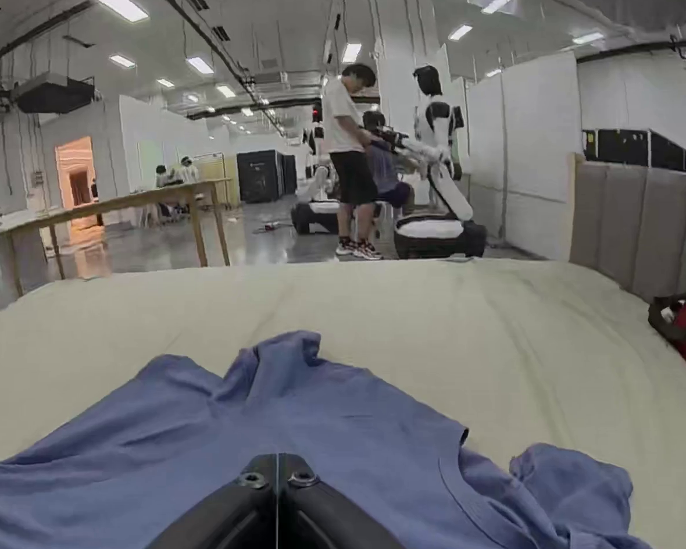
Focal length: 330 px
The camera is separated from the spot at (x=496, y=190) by three hundred twenty-two centimetres.
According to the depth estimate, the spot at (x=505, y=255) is two hundred eighty-five centimetres from the camera.
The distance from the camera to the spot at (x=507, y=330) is fifty-five centimetres.
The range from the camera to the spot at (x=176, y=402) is thirty-five centimetres.
